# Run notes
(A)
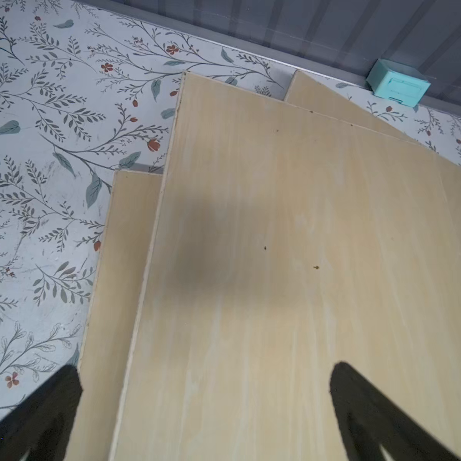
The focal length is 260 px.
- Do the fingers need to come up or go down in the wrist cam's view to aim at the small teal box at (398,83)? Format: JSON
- {"estimate": "up"}
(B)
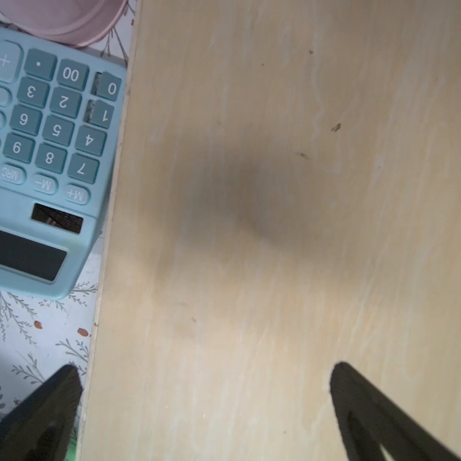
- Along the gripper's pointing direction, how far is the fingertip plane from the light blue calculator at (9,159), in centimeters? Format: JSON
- {"estimate_cm": 10.6}
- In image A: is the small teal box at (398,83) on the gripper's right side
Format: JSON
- {"estimate": true}
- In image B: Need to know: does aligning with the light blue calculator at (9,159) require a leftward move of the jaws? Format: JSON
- {"estimate": true}
